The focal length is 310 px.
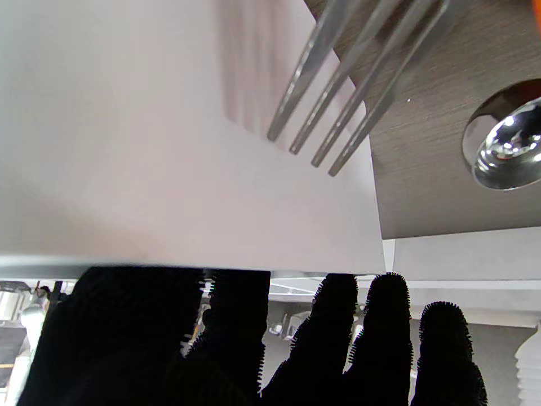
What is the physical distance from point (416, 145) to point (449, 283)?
20.8cm

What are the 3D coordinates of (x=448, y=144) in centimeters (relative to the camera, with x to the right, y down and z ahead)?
(11.5, -3.8, 19.4)

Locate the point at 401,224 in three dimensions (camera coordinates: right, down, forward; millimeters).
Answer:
(150, 24, 345)

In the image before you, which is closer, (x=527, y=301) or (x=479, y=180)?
(x=479, y=180)

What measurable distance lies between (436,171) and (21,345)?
127.05 inches

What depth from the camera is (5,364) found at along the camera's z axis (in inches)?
94.76

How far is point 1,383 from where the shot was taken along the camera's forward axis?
2.409 metres

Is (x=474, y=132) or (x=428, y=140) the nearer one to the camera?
(x=474, y=132)

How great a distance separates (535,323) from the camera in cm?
26.4

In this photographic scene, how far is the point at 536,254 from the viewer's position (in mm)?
289

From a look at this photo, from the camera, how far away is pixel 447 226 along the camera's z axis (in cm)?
33.3

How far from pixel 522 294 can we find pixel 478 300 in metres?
0.038

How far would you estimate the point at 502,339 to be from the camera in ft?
0.903

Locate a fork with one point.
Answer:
(363,44)

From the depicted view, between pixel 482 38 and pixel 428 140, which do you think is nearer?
pixel 482 38

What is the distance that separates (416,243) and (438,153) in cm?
20.6

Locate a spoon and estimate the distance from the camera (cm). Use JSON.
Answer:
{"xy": [523, 141], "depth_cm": 8.5}

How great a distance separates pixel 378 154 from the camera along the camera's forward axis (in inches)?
8.52

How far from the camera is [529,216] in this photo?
0.920 feet
